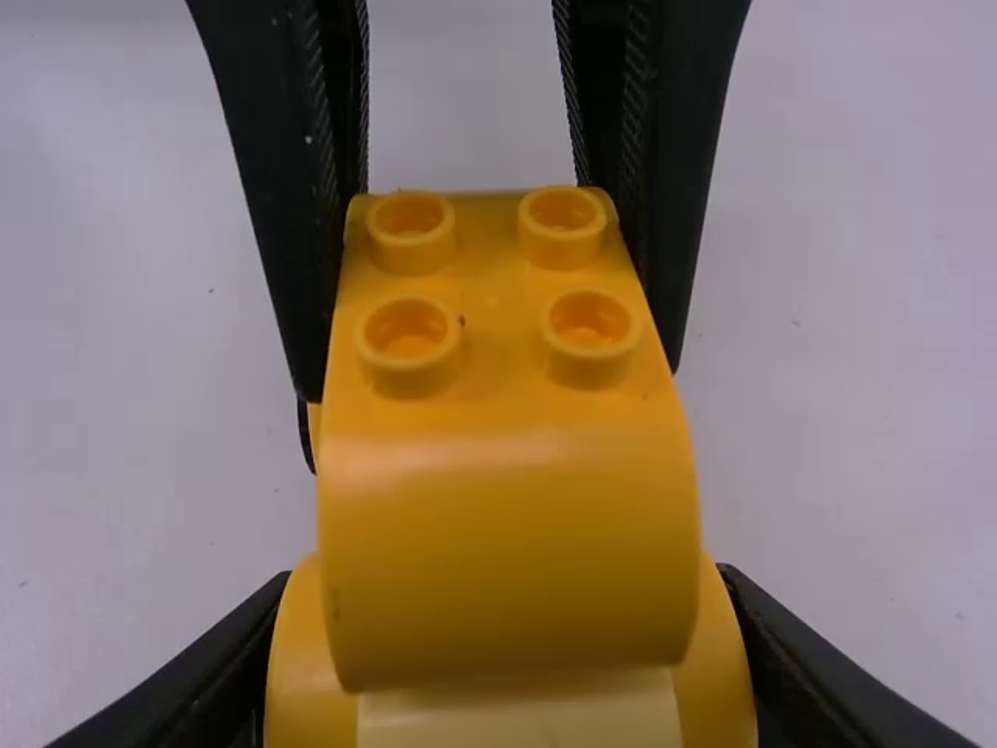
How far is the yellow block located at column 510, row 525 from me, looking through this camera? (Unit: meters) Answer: 0.054 meters
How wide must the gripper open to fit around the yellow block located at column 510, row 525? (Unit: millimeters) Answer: 34 millimeters
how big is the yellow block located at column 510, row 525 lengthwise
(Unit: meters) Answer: 0.054 meters
